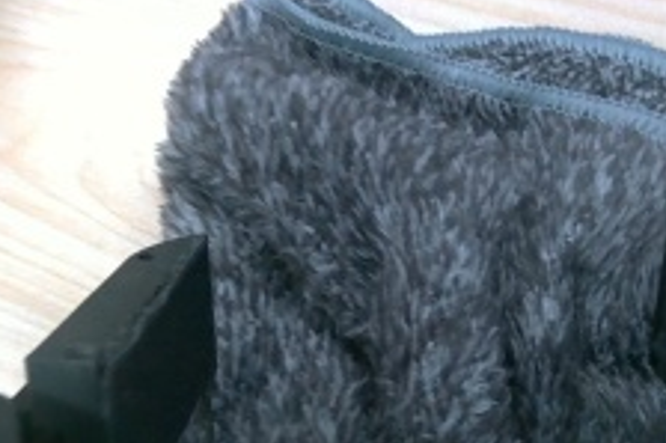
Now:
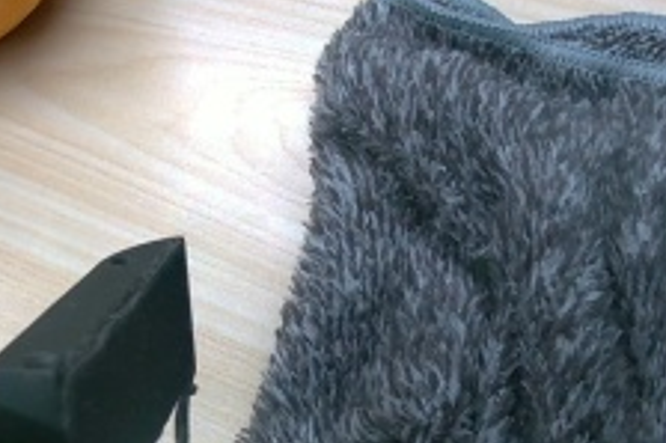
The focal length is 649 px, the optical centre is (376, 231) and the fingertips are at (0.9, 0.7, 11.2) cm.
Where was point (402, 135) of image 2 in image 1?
[262, 187]
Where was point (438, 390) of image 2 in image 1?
out of view
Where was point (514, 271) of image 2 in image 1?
[391, 366]
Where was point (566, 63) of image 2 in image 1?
[468, 89]
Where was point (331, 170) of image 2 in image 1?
[180, 225]
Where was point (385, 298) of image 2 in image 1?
[242, 389]
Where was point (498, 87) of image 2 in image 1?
[377, 128]
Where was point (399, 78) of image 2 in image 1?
[259, 114]
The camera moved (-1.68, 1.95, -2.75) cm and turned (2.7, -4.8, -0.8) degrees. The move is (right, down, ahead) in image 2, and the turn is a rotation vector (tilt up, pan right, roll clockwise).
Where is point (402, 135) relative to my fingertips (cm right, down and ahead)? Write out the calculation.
In image 1: (262, 187)
Lens distortion: small
Corrected for the turn = (262, 187) rotated by (-2.7, 4.8, 0.8) degrees = (318, 217)
Disparity in x = 318 - 402 = -84 px
Pixels from centre = 318 - 376 = -58 px
Depth = (focal length · move right - pixels from centre · move ahead) / disparity = (649 · (-1.68) - (-58) · (-2.75)) / (-84) = (-1090.32 - 159.5) / (-84) = -1249.82 / (-84) = 14.9 cm
Right of the camera = (x - centre x) · depth / focal length = (402 - 376) · 14.9 / 649 = 0.6 cm
Down from the camera = (y - centre y) · depth / focal length = (135 - 231) · 14.9 / 649 = -2.2 cm
Offset = (right, down, depth) - fingertips = (0.6, -2.2, 14.9) - (0.9, 0.7, 11.2) = (-0.3, -2.9, 3.7) cm
Would the fingertips close on that exact spot? no
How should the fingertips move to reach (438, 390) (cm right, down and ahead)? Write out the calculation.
In image 1: out of view, so can't triangulate
Depth ≈ 13.0 cm
Right of the camera = (x - centre x) · depth / focal length = (438 - 376) · 13.0 / 649 = 1.2 cm
Down from the camera = (y - centre y) · depth / focal length = (390 - 231) · 13.0 / 649 = 3.2 cm
Offset = (right, down, depth) - fingertips = (1.2, 3.2, 13.0) - (0.9, 0.7, 11.2) = (0.3, 2.5, 1.8) cm
Would the fingertips close on that exact spot? no
